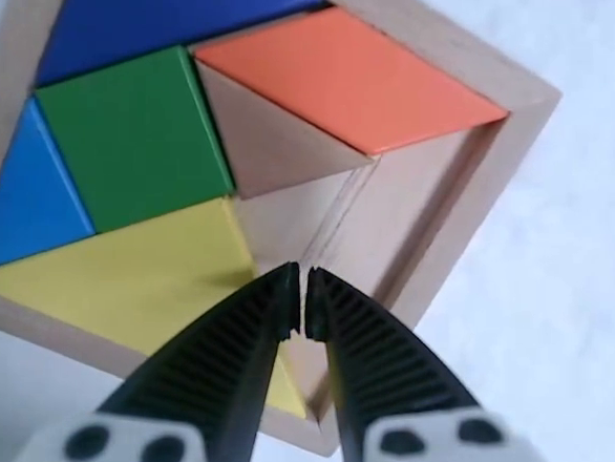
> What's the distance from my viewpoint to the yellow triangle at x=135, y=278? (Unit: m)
around 0.128 metres
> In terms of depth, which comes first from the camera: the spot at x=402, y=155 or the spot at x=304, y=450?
the spot at x=402, y=155
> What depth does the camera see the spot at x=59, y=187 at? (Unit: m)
around 0.119 metres
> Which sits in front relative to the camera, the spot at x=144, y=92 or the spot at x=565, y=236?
the spot at x=144, y=92
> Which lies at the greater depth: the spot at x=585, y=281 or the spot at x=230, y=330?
the spot at x=585, y=281
